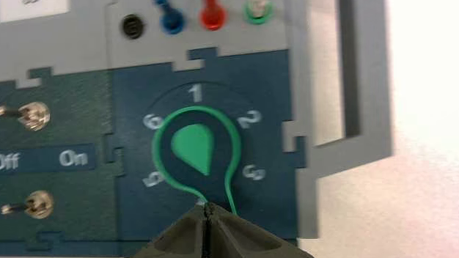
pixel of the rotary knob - (194, 147)
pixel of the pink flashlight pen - not in frame
